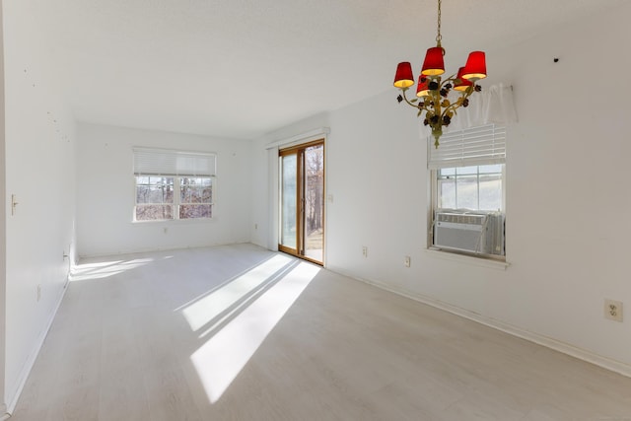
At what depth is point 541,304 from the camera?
259 cm

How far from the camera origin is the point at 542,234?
2586 millimetres

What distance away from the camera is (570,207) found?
2426 millimetres

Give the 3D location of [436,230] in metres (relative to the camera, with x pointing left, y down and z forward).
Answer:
(-1.31, 0.21, 3.46)

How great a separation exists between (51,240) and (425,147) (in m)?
3.88

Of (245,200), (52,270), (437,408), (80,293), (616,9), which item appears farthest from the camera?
(245,200)

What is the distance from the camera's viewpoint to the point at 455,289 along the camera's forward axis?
3225mm

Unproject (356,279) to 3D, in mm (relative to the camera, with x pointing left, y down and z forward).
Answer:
(-568, 958, 4422)

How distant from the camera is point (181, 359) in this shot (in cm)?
230

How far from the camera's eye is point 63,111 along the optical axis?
3.94 meters

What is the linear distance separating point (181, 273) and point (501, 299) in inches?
160

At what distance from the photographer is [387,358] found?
231 centimetres

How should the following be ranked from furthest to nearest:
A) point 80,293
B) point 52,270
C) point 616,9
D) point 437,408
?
point 80,293 → point 52,270 → point 616,9 → point 437,408

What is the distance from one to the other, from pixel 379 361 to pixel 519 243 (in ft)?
5.21

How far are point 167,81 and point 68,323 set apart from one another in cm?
265

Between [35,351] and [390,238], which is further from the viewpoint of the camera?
[390,238]

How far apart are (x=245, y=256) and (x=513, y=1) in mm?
5109

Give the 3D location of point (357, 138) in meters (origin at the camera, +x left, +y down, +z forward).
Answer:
(-0.58, -1.00, 4.41)

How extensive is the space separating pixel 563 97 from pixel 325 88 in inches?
91.5

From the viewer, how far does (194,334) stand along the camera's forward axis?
2701 mm

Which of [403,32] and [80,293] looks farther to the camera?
[80,293]

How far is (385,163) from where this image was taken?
13.1ft

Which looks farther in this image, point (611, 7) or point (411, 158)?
point (411, 158)
